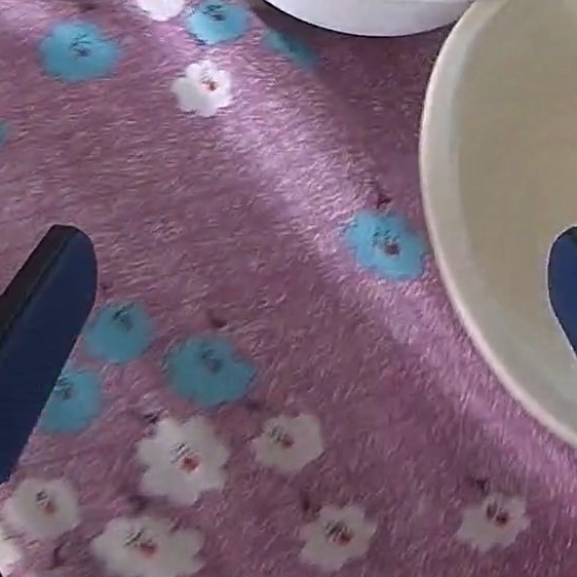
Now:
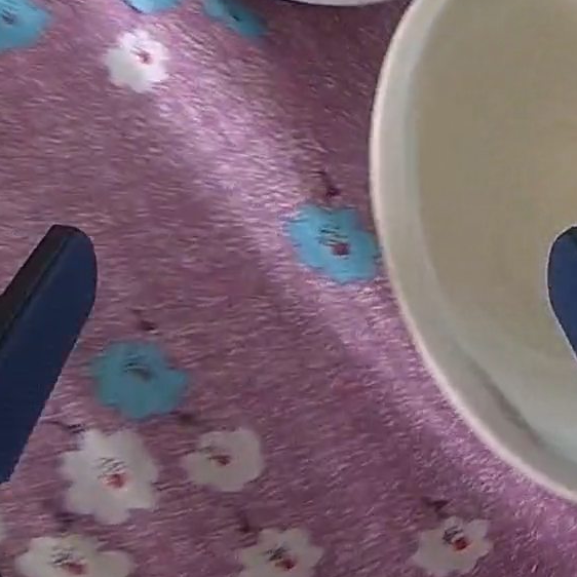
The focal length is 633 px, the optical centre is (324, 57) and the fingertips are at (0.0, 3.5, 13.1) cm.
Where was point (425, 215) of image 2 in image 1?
[467, 219]
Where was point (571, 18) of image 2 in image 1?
out of view
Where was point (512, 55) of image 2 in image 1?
[540, 77]
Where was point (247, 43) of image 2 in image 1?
[304, 71]
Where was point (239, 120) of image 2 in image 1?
[299, 139]
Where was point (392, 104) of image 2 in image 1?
[436, 122]
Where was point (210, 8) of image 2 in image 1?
[270, 41]
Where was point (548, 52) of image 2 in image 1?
[573, 74]
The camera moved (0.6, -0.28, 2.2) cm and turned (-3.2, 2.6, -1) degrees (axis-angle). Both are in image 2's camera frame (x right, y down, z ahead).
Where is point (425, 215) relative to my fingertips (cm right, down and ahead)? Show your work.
Same point in image 1: (467, 219)
Lens distortion: small
Without the rotation = (467, 219) rotated by (3.2, -2.6, 1) degrees = (433, 183)
Parallax in y = 183 - 215 = -32 px
Pixels from centre = 183 - 57 = 126 px
Depth = (focal length × move down - pixels from centre × move ahead) / parallax = (633 × (-0.28) - 126 × 2.2) / (-32) = (-177.24 - 277.2) / (-32) = -454.44 / (-32) = 14.2 cm
Right of the camera ≈ 2.3 cm
Down from the camera ≈ 3.7 cm
Offset = (right, down, depth) - fingertips = (2.3, 3.7, 14.2) - (0.0, 3.5, 13.1) = (2.3, 0.2, 1.1) cm
Would closing now pinch that exact spot? maybe
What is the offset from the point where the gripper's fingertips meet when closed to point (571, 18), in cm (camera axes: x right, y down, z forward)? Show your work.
Same point in image 1: out of view, so can't triangulate
Estimated depth ≈ 17.5 cm
Right of the camera ≈ 7.2 cm
Down from the camera ≈ -1.1 cm
Offset = (right, down, depth) - fingertips = (7.2, -1.1, 17.5) - (0.0, 3.5, 13.1) = (7.2, -4.6, 4.4) cm
Would closing now pinch that exact spot? no
